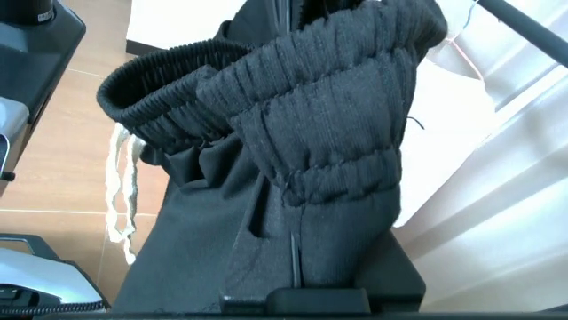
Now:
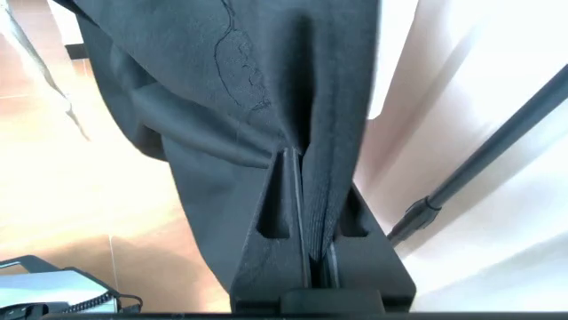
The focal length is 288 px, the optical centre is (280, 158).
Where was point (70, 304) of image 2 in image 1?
[62, 302]
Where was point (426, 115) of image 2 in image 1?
[443, 242]
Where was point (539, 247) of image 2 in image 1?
out of view
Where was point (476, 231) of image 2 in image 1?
out of view
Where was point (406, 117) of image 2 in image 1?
[421, 233]
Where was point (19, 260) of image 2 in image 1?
[26, 238]
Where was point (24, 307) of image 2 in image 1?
[15, 288]
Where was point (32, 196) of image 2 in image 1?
[47, 169]
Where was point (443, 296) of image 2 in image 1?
out of view
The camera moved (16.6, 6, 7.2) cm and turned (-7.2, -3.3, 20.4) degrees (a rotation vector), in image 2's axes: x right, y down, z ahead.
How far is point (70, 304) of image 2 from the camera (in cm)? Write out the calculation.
Same point in image 1: (62, 302)
Lens distortion: small
Corrected for the turn = (62, 302) rotated by (7.2, 3.3, -20.4) degrees = (150, 312)
Parallax in x = 150 - 70 = 80 px
Pixels from centre = 150 - 280 = -130 px
Depth = (focal length * move right - pixels from centre * move ahead) / parallax = (288 * 16.6 - (-130) * 7.2) / 80 = (4780.8 - (-936)) / 80 = 5716.8 / 80 = 71.5 cm
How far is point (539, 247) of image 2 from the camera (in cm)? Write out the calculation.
Same point in image 1: out of view, so can't triangulate
Depth by eye: about 56.2 cm
